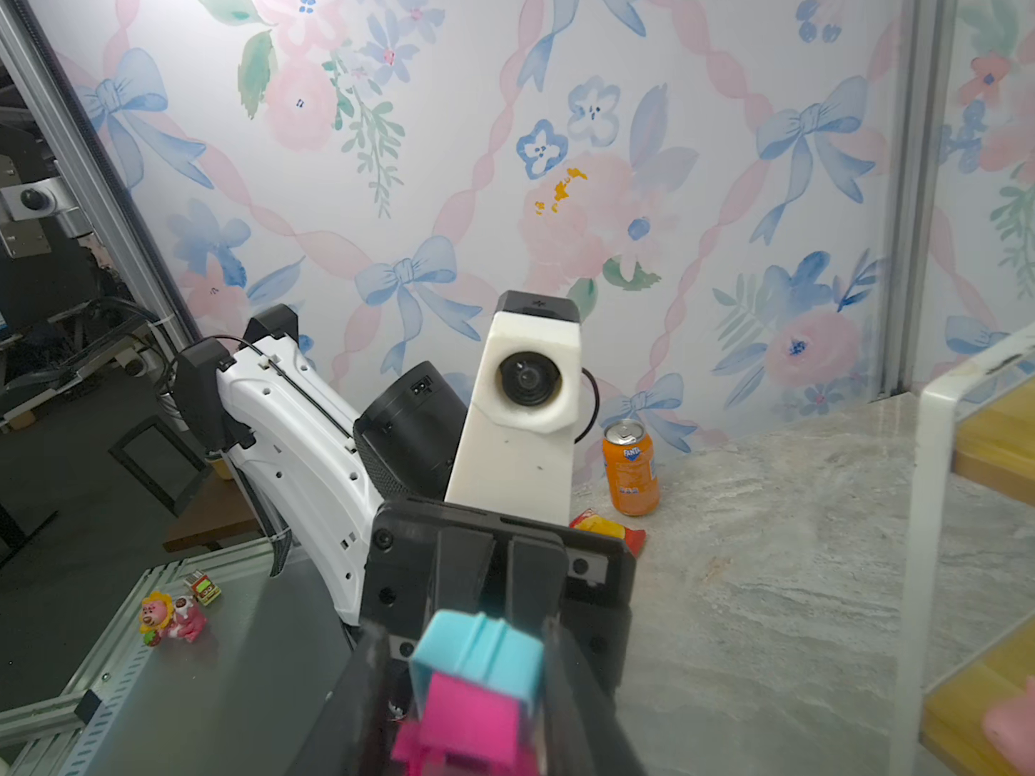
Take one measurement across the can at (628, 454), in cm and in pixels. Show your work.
True size ≈ 12.5 cm
Endpoints: (624, 421), (638, 516)
Apparent size = √((638 − 624)² + (516 − 421)²) = 96 px
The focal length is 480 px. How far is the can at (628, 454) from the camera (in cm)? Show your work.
Depth = focal length × true size ÷ apparent size = 480 × 12.5 ÷ 96 = 62.5 cm
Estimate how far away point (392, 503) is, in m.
0.185
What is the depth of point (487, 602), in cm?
15.1
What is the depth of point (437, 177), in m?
0.608
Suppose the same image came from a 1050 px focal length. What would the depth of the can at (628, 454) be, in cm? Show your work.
Depth = focal length × true size ÷ apparent size = 1050 × 12.5 ÷ 96 = 136.7 cm
